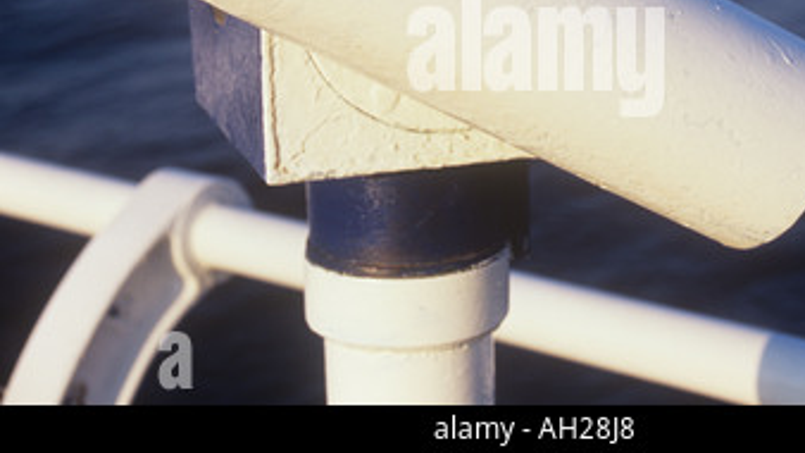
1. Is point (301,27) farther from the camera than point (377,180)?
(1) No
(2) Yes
(1) No
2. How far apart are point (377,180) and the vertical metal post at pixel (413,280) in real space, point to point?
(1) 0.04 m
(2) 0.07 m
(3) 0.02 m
(2) 0.07 m
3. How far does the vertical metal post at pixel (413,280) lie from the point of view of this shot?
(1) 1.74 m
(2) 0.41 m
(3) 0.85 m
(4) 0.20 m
(1) 1.74 m
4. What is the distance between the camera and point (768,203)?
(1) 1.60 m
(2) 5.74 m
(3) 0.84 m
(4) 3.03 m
(1) 1.60 m
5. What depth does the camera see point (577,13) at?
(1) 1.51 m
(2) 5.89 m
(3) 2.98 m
(1) 1.51 m
